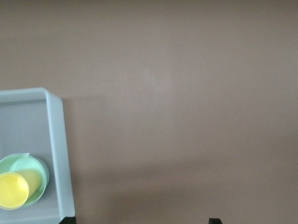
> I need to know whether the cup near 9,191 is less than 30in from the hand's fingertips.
Yes.
